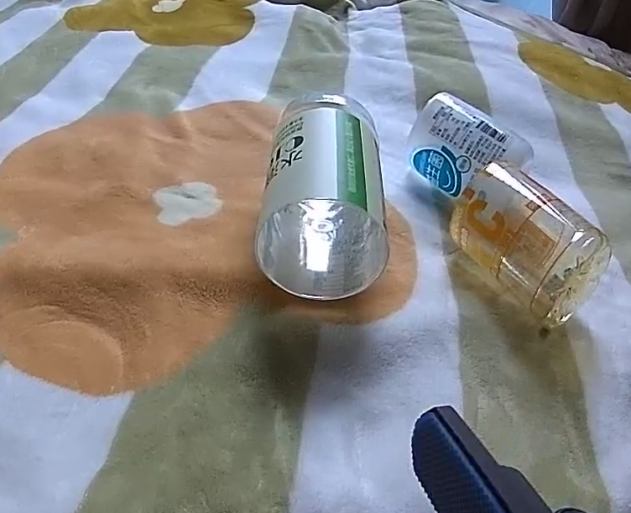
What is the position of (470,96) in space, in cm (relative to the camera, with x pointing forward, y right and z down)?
(47.6, 15.8, -15.4)

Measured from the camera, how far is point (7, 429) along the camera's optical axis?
6.84 inches

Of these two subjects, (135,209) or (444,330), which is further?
(135,209)

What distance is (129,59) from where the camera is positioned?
47.2cm

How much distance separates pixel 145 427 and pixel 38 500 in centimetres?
5.3

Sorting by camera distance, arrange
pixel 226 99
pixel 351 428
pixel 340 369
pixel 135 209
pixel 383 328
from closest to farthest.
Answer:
1. pixel 351 428
2. pixel 340 369
3. pixel 383 328
4. pixel 135 209
5. pixel 226 99

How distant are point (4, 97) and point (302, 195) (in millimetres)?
336

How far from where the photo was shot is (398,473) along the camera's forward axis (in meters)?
0.19

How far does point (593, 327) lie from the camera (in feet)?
0.91

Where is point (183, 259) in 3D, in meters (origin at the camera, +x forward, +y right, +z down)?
(0.268, -0.070, 0.002)

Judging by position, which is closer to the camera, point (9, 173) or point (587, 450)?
point (587, 450)

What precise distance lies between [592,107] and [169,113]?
0.44 m

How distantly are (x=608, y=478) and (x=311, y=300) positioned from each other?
177mm

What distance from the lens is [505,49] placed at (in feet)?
1.84

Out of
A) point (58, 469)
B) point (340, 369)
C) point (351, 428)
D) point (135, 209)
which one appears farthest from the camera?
point (135, 209)

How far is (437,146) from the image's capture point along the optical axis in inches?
13.27

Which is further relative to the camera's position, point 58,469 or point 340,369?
point 340,369

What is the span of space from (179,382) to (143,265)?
3.06 inches

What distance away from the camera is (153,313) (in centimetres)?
23.6

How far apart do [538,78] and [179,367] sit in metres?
0.50

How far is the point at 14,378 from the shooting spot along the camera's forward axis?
7.59 inches

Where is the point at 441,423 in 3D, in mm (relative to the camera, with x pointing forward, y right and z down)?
(116, 31, 39)

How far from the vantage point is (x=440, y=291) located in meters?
0.28
